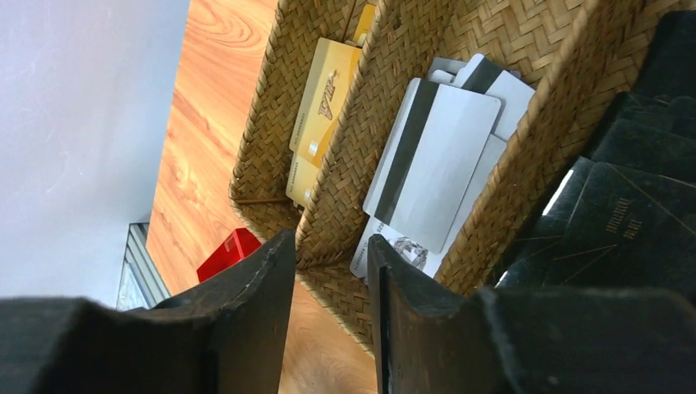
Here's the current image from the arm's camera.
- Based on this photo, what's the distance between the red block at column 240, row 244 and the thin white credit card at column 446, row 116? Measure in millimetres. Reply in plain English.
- It comes to 205mm.
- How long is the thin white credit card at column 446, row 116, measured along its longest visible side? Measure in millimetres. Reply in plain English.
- Roughly 84mm.
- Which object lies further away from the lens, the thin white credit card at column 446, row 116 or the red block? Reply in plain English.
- I'd go with the red block.
